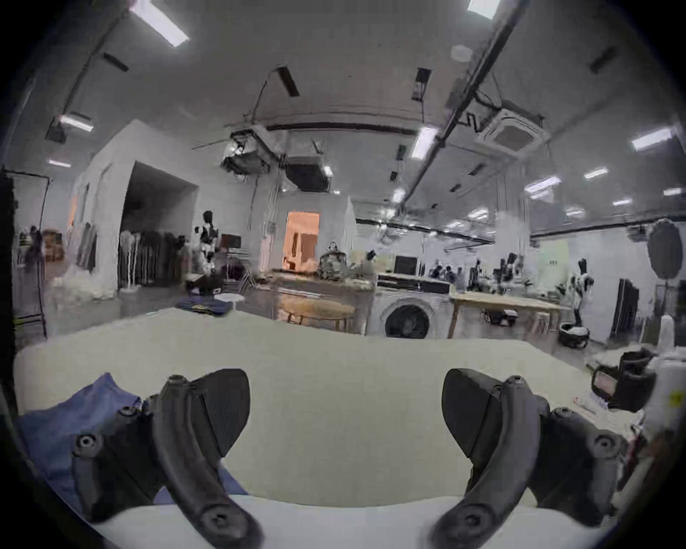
Of point [288, 162] and point [403, 131], the lower depth value goes to point [403, 131].
A straight line from point [168, 207] to point [288, 162] would be 353 cm long.
The distance from the camera to point [502, 332] is 322 cm.
Comparing how far point [448, 326] and point [265, 158] are from the camera, the nearer is point [448, 326].
Out of point [168, 207] and point [407, 216], the one further from the camera is point [407, 216].
Point [265, 158] and point [407, 216] sit about 592 cm from each other.
The distance from point [448, 326] to point [502, 332] is 300 cm.
